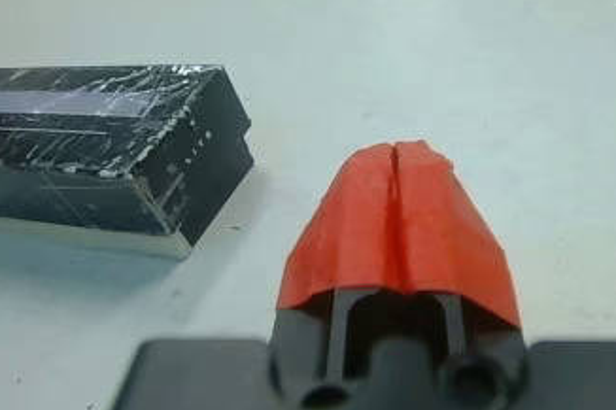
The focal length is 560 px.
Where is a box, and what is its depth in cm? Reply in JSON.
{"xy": [97, 155], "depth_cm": 16.0}
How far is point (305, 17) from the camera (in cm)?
27.9
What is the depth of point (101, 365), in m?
0.151
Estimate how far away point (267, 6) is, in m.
0.298
